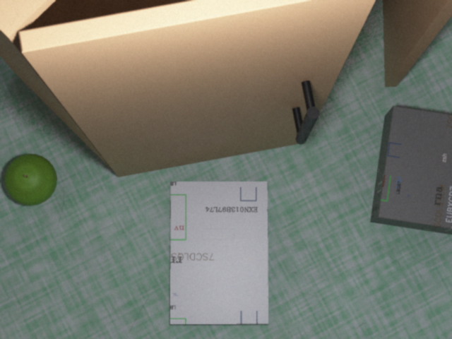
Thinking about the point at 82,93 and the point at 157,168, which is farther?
the point at 157,168

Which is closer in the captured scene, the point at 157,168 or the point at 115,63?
the point at 115,63

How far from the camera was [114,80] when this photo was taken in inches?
31.77

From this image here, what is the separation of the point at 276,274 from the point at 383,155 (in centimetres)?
19.3

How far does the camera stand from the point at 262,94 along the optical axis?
0.973 metres

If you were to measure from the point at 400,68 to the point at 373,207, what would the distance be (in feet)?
0.573

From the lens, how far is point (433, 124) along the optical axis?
4.160ft

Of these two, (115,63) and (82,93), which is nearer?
(115,63)

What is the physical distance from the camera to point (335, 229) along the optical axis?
132.1 centimetres

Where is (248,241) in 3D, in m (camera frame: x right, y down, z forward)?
(0.027, 0.087, 1.303)

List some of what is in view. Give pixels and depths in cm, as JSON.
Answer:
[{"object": "book", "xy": [219, 253], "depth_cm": 130.2}]

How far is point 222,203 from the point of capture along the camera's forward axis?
4.296 ft

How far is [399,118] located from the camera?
4.163 ft

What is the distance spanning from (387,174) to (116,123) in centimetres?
40.3

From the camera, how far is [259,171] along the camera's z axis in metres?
1.330

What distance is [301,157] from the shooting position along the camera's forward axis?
1332mm

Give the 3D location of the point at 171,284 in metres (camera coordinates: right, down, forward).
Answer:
(-0.065, 0.137, 1.297)

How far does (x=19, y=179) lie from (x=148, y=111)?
37.1 cm
